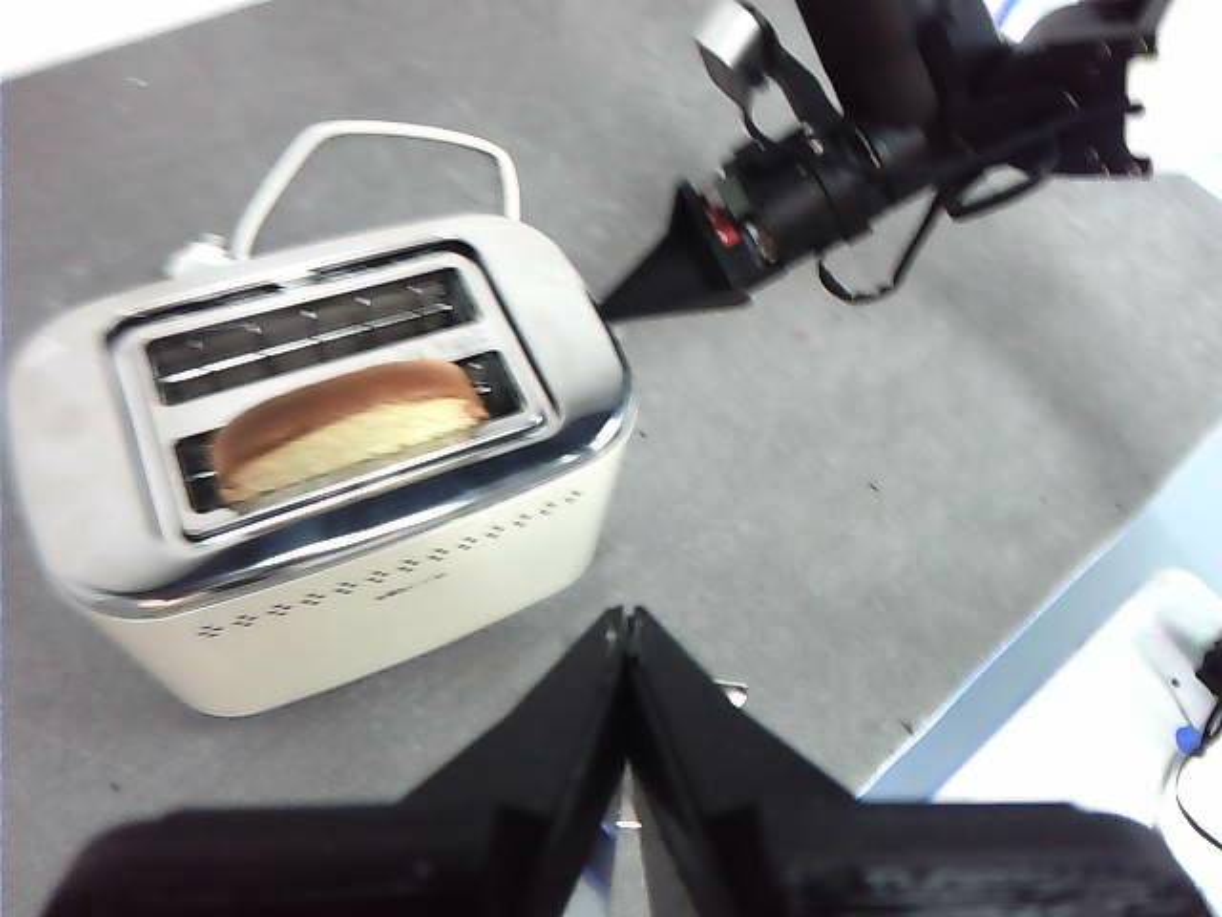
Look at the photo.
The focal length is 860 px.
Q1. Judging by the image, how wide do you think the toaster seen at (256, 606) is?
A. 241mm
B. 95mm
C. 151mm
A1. A

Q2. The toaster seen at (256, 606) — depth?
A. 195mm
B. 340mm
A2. B

